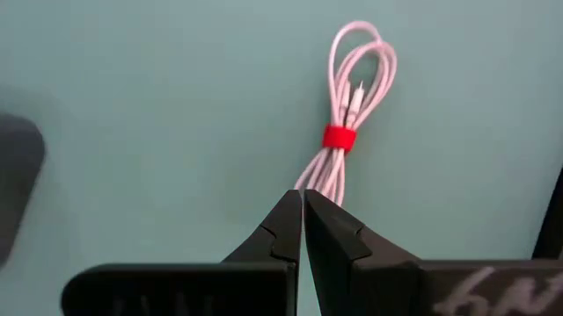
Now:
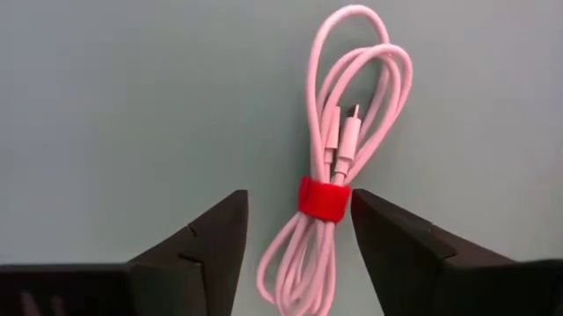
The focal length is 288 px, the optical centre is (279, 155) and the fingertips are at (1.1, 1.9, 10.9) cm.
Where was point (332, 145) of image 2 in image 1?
[344, 105]
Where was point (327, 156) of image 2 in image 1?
[341, 112]
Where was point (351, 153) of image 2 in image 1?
[357, 110]
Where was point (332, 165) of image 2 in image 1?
[344, 117]
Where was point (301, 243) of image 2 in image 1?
[325, 165]
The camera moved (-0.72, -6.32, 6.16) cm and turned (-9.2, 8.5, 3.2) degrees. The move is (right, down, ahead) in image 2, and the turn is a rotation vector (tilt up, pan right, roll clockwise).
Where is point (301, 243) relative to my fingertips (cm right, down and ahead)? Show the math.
Match in image 1: (325, 165)
Lens distortion: small
Without the rotation = (325, 165) rotated by (9.2, -8.5, -3.2) degrees = (281, 117)
Shift in y = 117 - 243 = -126 px
Pixels from centre = 117 - 155 = -38 px
Depth = (focal length · move down - pixels from centre · move ahead) / shift = (288 · (-6.32) - (-38) · 6.16) / (-126) = (-1820.16 - (-234.08)) / (-126) = -1586.08 / (-126) = 12.6 cm
Right of the camera = (x - centre x) · depth / focal length = (301 - 279) · 12.6 / 288 = 1.0 cm
Down from the camera = (y - centre y) · depth / focal length = (243 - 155) · 12.6 / 288 = 3.8 cm
Offset = (right, down, depth) - fingertips = (1.0, 3.8, 12.6) - (1.1, 1.9, 10.9) = (-0.1, 1.9, 1.7) cm
Is that point where the fingertips would close? no
